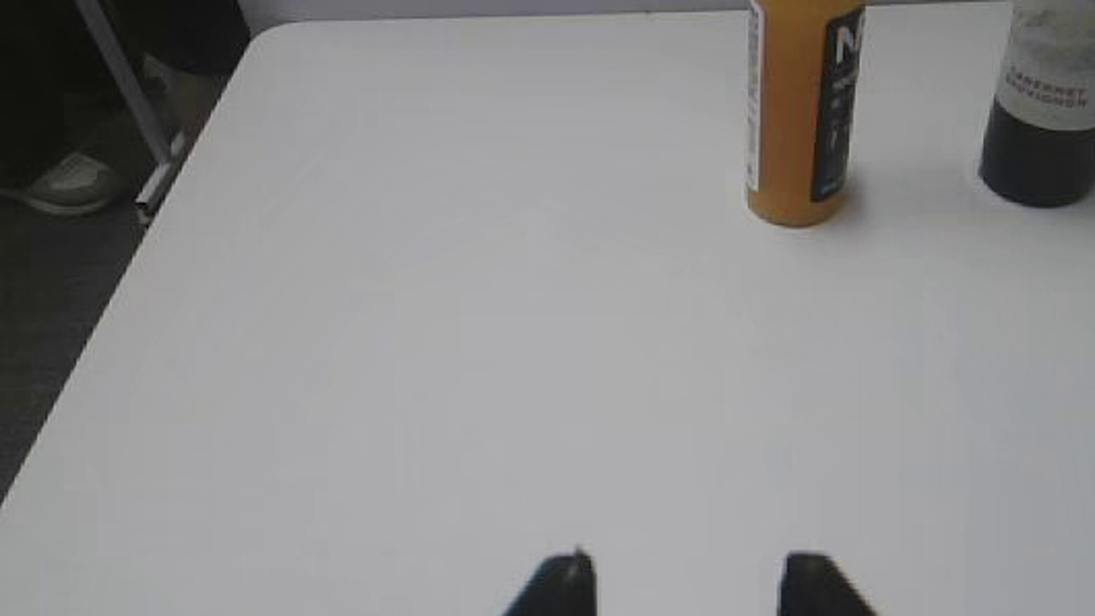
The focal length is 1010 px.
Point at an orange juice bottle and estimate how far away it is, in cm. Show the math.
Position in the image: (804, 63)
Edge pixels: (748, 56), (857, 63)
Span in pixels = sqrt((857 - 748)^2 + (63 - 56)^2) = 109 px
True span ≈ 4.9 cm
Distance = focal length * true span / span in pixels = 1010 * 4.9 / 109 = 45.4 cm
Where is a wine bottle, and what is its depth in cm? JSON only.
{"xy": [1077, 50], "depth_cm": 44.7}
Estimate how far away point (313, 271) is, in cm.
48.2
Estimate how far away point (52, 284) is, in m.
1.655
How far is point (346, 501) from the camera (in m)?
0.391
